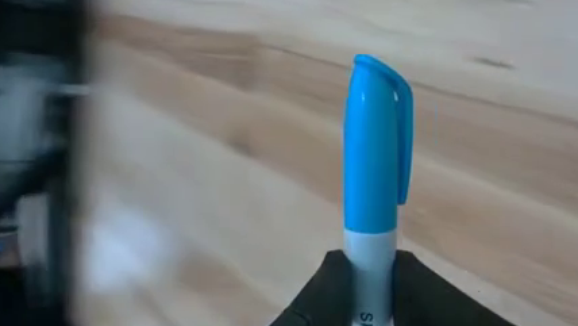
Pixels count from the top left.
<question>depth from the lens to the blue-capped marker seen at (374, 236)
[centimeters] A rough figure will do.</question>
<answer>The depth of the blue-capped marker seen at (374, 236) is 9 cm.</answer>
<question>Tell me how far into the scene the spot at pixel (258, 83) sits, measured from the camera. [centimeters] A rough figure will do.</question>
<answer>The spot at pixel (258, 83) has a depth from the camera of 29 cm.</answer>
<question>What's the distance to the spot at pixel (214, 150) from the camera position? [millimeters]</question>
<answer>The camera is separated from the spot at pixel (214, 150) by 334 mm.</answer>
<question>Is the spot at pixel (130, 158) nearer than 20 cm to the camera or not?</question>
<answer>No</answer>
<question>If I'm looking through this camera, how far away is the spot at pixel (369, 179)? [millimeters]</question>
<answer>The camera sees the spot at pixel (369, 179) at a depth of 93 mm.</answer>
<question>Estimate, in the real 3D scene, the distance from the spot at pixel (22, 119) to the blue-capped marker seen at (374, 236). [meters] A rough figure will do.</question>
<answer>The real-world distance between the spot at pixel (22, 119) and the blue-capped marker seen at (374, 236) is approximately 0.53 m.</answer>
